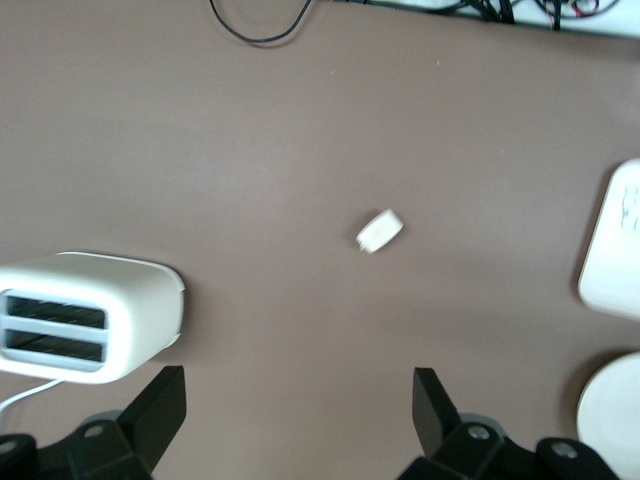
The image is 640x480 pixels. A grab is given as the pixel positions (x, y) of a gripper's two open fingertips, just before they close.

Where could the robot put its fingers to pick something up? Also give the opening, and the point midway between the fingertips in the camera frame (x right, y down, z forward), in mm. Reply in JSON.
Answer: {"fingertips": [[365, 217], [390, 244]], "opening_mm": 56, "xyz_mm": [83, -20, 585]}

